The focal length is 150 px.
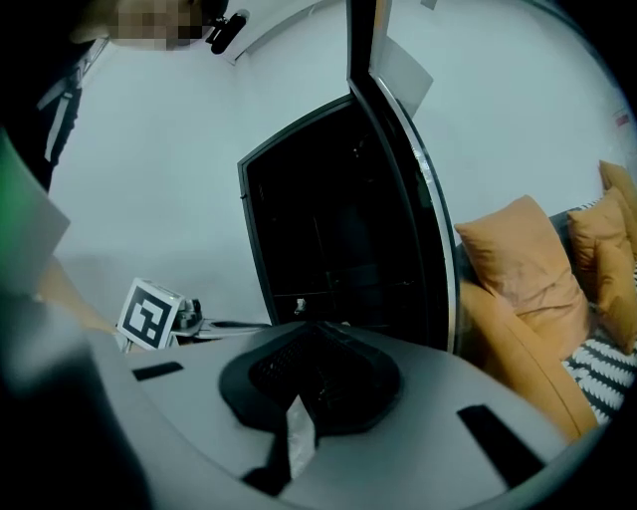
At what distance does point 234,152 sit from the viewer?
75.3 cm

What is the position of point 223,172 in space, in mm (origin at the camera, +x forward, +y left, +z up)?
(675, 506, 414)

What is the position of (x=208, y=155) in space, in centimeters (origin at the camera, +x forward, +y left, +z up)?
(60.2, 56.9, 49.0)

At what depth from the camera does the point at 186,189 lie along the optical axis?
1.639 ft

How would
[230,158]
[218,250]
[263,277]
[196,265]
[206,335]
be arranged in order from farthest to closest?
1. [230,158]
2. [218,250]
3. [196,265]
4. [263,277]
5. [206,335]

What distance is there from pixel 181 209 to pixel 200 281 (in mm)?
304

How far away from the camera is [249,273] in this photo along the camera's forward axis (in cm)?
71.7

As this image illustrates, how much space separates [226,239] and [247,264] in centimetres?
16.1

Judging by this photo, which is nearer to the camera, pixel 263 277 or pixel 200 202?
pixel 263 277

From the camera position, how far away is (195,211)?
53.1cm

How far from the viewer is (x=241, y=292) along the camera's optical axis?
0.652 metres

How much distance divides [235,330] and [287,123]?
0.920m

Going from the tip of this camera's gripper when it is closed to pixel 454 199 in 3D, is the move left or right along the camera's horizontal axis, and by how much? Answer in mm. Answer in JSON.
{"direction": "right", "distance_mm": 437}

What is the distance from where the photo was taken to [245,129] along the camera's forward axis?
2.459ft

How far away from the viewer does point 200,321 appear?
0.168 metres

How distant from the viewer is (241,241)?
717mm

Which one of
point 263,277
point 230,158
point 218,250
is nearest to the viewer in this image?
point 263,277

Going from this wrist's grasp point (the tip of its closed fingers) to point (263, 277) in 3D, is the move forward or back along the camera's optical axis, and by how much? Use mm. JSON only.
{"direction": "forward", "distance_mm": 252}

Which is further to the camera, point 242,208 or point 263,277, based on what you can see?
point 242,208

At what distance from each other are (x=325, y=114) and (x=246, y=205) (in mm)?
283

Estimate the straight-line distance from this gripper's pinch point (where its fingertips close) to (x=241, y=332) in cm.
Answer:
12.2

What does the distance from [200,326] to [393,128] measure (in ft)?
1.209

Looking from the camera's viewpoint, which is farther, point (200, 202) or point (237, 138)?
point (237, 138)

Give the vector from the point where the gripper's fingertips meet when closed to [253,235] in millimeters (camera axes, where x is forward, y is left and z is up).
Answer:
(251, 155, 89)

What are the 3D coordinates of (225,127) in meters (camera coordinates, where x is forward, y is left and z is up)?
(0.700, 0.582, 0.770)

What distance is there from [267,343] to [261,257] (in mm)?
312

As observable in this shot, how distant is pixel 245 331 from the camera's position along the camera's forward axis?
0.174 meters
